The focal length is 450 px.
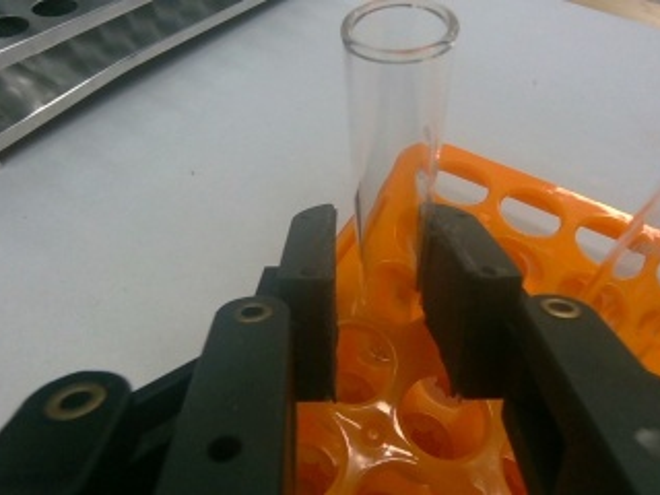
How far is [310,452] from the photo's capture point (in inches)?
3.62

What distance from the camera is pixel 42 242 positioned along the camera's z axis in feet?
0.585

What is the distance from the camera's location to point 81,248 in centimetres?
17.7

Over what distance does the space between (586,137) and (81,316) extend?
245mm

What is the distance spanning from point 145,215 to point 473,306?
154mm

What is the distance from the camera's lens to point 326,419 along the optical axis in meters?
0.093

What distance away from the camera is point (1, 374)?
0.146 meters

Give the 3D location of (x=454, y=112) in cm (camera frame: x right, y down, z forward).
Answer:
(6.7, -7.2, 23.6)

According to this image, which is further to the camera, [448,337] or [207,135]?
[207,135]

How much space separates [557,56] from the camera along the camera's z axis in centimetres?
27.5

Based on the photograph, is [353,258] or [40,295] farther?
[40,295]

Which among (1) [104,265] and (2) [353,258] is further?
(1) [104,265]

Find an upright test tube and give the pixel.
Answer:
(397, 124)

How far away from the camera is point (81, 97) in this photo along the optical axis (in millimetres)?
217

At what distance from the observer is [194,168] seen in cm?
20.5

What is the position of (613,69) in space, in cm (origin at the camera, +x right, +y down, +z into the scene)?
(17.6, -11.1, 26.9)

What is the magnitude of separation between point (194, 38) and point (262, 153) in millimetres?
113
